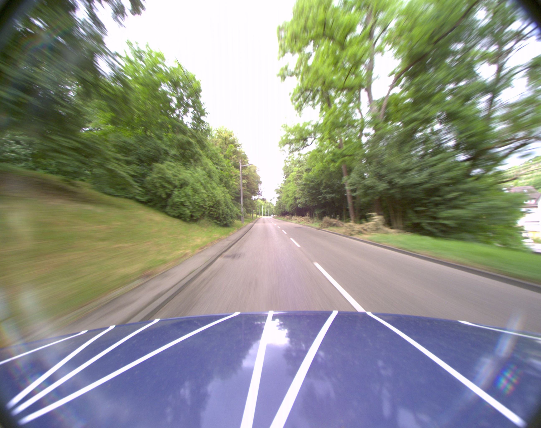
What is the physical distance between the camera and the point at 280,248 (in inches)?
362

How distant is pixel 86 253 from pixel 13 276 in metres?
1.53

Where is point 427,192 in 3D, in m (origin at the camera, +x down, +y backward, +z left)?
(-1.32, -10.62, -8.74)

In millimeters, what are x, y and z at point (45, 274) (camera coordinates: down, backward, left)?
(1203, -3935, 4689)

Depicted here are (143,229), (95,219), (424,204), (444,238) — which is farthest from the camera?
(424,204)

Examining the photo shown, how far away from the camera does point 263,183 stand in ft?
233

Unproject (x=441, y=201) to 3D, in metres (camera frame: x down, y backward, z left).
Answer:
(-0.72, -9.77, -8.75)

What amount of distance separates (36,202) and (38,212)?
46.4 inches

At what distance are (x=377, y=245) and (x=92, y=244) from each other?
413 inches

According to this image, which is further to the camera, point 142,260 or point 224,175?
point 224,175

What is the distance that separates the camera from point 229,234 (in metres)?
13.7

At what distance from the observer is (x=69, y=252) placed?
494cm

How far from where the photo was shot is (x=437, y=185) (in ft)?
31.1

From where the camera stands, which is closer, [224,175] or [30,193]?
[30,193]

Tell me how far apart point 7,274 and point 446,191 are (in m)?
15.0

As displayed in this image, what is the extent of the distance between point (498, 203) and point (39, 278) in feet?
50.5

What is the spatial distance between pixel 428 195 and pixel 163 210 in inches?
660

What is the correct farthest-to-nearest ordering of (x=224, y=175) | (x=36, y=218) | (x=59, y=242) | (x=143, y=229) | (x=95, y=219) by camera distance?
(x=224, y=175) > (x=143, y=229) > (x=95, y=219) > (x=36, y=218) > (x=59, y=242)

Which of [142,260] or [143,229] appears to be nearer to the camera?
[142,260]

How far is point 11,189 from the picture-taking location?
292 inches

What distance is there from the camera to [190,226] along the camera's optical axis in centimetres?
1341

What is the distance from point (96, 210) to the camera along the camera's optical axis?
8859 millimetres

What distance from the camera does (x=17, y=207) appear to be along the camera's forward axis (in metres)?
6.08
